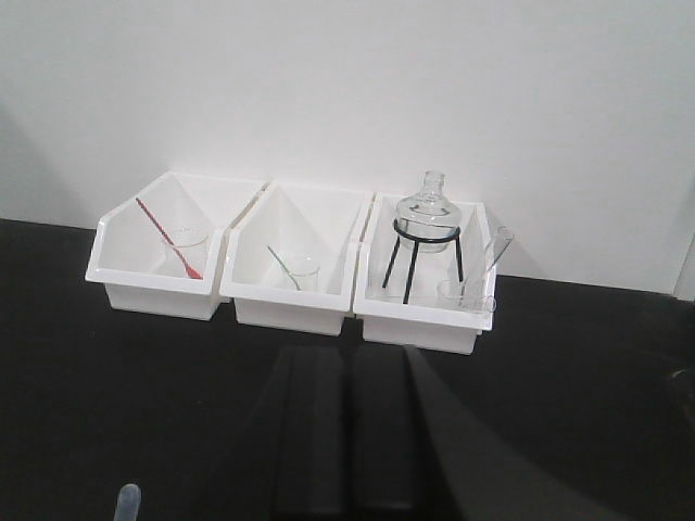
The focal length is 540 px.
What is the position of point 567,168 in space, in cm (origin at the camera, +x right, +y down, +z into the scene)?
(29.8, -10.2, 73.2)

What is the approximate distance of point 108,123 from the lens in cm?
79.2

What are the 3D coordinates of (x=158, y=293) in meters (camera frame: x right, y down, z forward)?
(-0.228, 0.060, 0.646)

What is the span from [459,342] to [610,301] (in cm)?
28.4

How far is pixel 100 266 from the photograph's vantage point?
0.637 m

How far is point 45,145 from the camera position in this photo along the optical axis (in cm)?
82.2

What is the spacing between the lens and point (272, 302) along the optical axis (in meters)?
0.610

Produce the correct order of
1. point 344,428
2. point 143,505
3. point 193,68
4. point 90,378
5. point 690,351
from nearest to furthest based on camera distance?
point 344,428, point 143,505, point 90,378, point 690,351, point 193,68

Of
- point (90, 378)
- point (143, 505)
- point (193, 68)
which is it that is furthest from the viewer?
point (193, 68)

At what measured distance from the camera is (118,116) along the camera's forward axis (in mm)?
785

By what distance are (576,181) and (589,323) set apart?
193 millimetres

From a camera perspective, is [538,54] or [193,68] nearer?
[538,54]

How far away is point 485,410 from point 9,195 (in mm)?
799

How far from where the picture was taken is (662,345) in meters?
0.674

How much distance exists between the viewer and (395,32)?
68.3 cm

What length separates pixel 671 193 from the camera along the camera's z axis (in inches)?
28.64

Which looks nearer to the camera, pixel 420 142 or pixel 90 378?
pixel 90 378

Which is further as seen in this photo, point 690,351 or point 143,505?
point 690,351

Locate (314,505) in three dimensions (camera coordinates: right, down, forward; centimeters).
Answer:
(-0.4, 3.4, 7.0)

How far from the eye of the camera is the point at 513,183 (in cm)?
75.2

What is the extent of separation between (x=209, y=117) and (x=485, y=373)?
1.672ft

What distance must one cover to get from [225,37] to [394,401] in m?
0.711

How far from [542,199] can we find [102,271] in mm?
583
